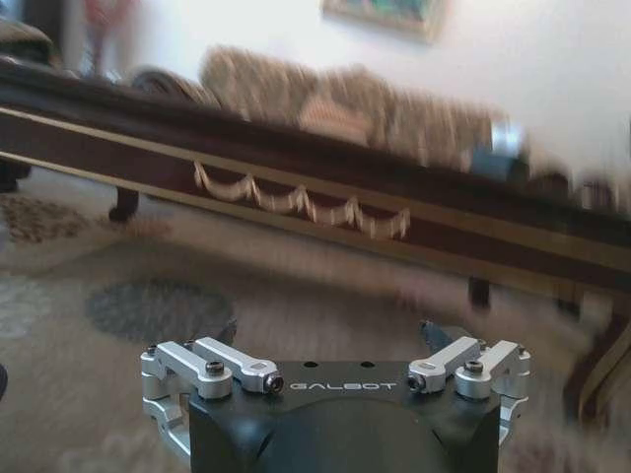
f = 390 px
Relative to the camera, the spot at [195, 222] sits at a depth of 6 feet.
From the viewpoint of this photo, the spot at [174, 221] is 6 feet away.
From the look of it, the spot at [147, 216] is 6 feet from the camera.
